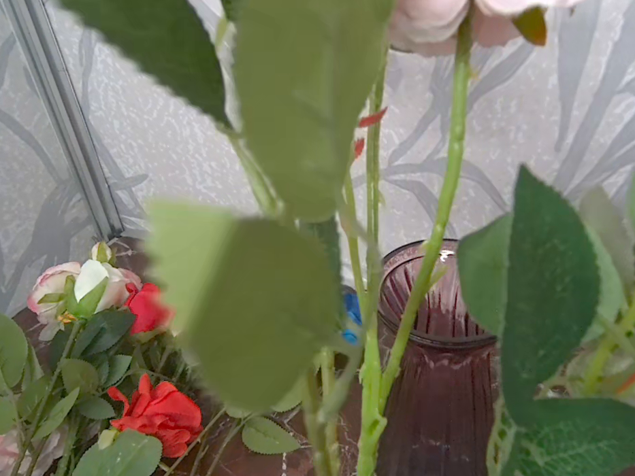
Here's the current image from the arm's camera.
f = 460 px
### Find the distance between pixel (x=519, y=200) and the camera. Reply in plain English.
Along the camera's viewing axis, pixel (x=519, y=200) is 7.6 cm out.

### What's the distance to pixel (x=165, y=346) from the camera position? Reply in plain English.
In camera coordinates, pixel (x=165, y=346) has a depth of 50.4 cm.

### Given 20 cm, is pixel (x=591, y=92) nearer the camera than that? Reply YES or NO.
NO.

### Which object, pixel (x=82, y=472) or pixel (x=505, y=300), has more distance to the camera? Reply in plain English.
Checking pixel (x=82, y=472) against pixel (x=505, y=300), the farther from the camera turns out to be pixel (x=82, y=472).

### Under 30 cm from the camera, pixel (x=503, y=82)? Reply YES or NO.
NO.

